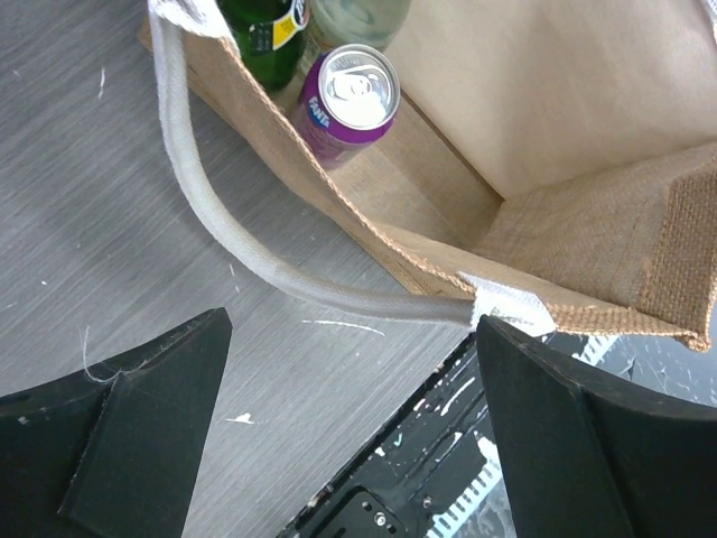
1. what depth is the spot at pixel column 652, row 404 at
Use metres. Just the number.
0.075
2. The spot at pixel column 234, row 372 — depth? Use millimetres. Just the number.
373
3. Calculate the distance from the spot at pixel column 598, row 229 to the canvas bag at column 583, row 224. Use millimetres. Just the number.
19
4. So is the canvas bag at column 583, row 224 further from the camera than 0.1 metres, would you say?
yes
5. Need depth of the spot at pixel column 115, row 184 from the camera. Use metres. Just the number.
0.343
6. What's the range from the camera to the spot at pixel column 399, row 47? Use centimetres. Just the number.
36.7
